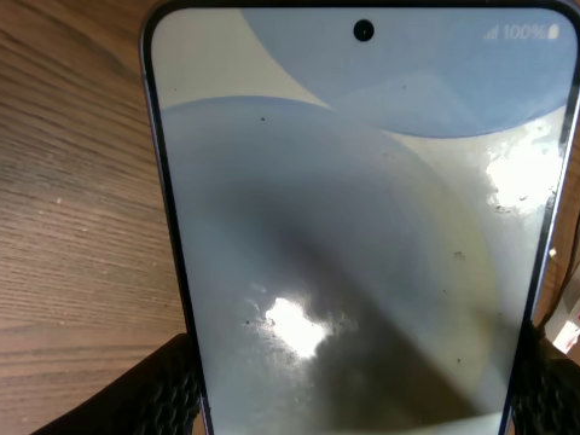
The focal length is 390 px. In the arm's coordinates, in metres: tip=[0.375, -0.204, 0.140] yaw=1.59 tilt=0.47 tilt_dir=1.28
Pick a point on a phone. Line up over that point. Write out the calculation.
Phone: pixel (365, 218)
Spot straight below the gripper: (337, 357)
Error right in the image: about 0.007 m
Error up in the image: about 0.038 m
Image right, in the arm's axes = (cos(yaw), sin(yaw)) = (cos(1.59), sin(1.59)) = (-0.019, 1.000)
Image up, in the arm's axes = (-sin(yaw), cos(yaw)) = (-1.000, -0.019)
Move = error right * image right + error up * image up = 0.007 * (-0.019, 1.000) + 0.038 * (-1.000, -0.019) = (-0.038, 0.006) m
New position = tip + move = (0.375, -0.204) + (-0.038, 0.006) = (0.337, -0.198) m
Distance to move = sqrt((-0.038)^2 + 0.006^2) = 0.038 m
Lined up already (within 0.02 m)? 0.038 >= 0.02, so no
